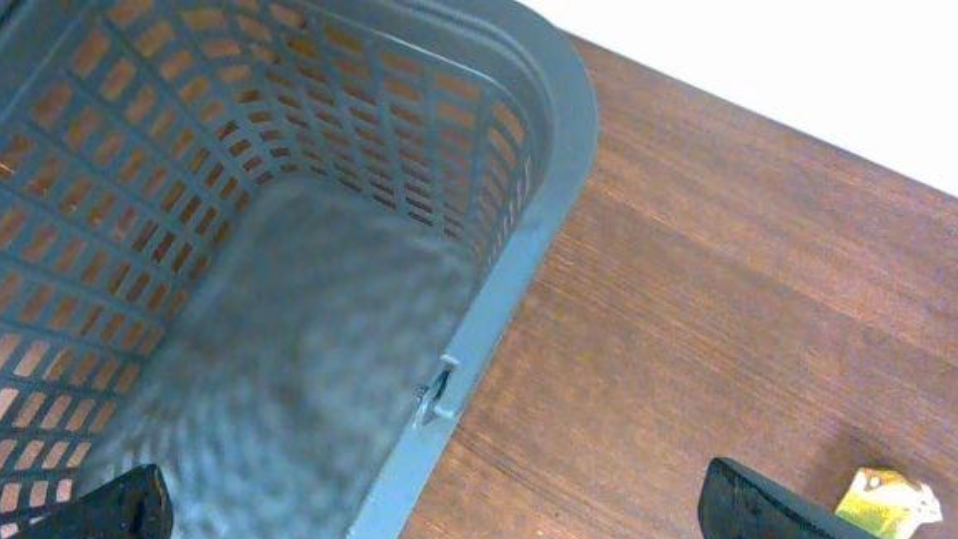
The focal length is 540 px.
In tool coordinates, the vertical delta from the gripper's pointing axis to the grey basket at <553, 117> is 4 cm up.
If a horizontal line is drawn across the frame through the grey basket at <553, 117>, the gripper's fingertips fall below it.
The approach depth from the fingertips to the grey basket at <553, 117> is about 16 cm.
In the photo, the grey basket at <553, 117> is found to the right of the gripper.
